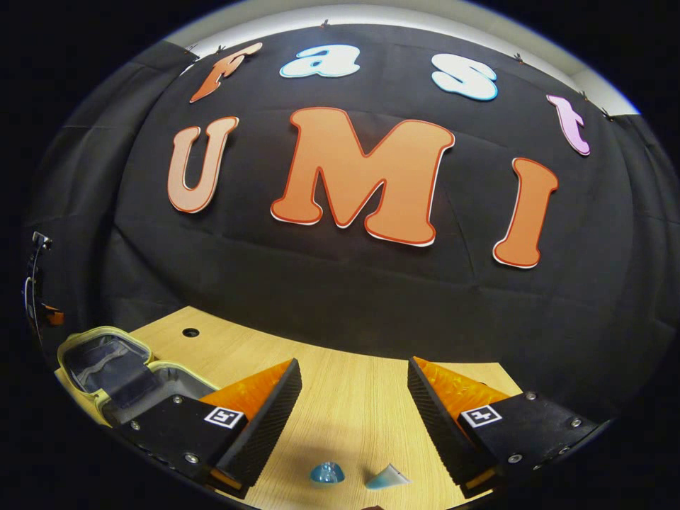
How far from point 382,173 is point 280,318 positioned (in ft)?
1.537

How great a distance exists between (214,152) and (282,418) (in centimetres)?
62.6

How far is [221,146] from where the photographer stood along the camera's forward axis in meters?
0.467

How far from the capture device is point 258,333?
60.4 centimetres

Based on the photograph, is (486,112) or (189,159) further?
(189,159)

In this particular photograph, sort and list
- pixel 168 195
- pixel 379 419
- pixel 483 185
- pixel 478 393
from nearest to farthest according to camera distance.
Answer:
pixel 478 393, pixel 379 419, pixel 483 185, pixel 168 195

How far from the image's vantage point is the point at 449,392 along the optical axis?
0.285ft

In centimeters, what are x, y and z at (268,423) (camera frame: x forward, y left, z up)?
(7.5, 3.5, -8.8)

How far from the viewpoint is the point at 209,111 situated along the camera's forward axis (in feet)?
1.530

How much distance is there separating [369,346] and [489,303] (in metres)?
0.336

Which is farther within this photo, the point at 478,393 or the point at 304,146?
the point at 304,146

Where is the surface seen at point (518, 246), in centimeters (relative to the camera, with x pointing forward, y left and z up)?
(41.3, -40.9, 2.4)

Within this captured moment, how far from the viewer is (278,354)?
531mm

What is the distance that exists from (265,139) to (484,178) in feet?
1.636

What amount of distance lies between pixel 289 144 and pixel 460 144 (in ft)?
1.218

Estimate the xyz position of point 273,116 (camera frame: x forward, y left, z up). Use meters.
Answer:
(0.443, 0.167, 0.379)

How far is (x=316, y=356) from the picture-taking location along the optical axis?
55.3 centimetres

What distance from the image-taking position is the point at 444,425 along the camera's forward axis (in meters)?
0.063

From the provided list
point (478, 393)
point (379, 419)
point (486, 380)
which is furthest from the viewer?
point (486, 380)

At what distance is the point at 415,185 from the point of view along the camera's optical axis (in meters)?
0.421

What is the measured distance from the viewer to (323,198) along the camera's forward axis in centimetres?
45.9

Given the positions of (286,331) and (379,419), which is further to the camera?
(286,331)
